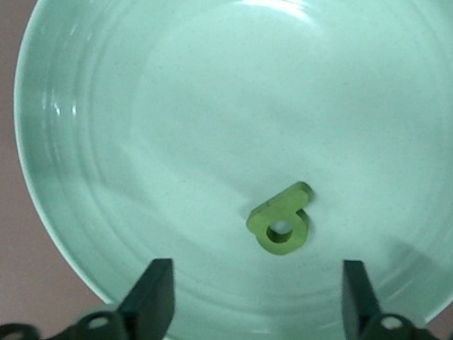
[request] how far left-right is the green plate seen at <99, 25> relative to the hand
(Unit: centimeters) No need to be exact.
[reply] left by 7
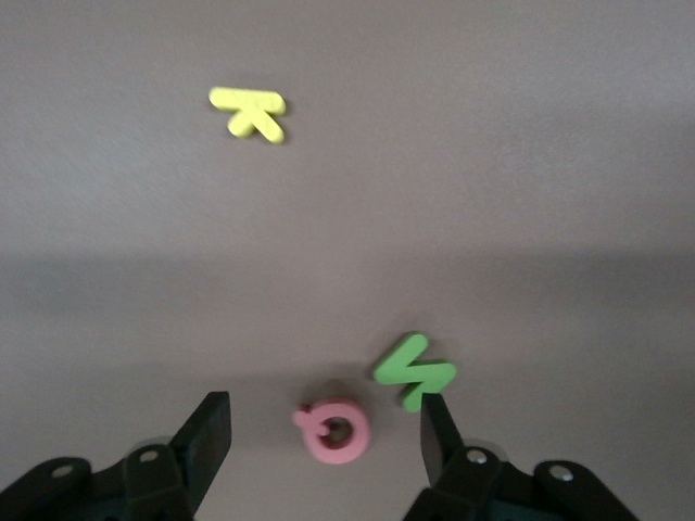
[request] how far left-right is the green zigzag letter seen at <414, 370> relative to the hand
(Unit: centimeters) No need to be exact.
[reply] right by 4
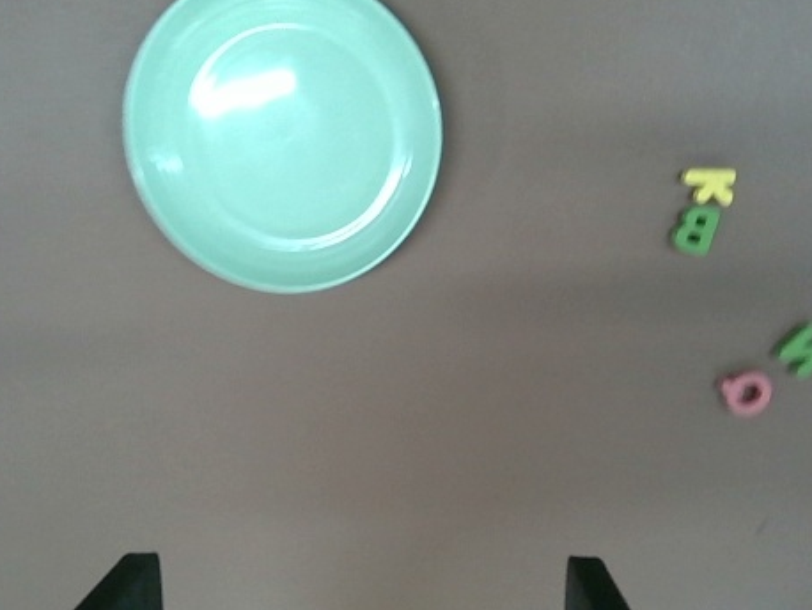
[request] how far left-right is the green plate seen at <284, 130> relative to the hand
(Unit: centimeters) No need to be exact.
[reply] left by 7
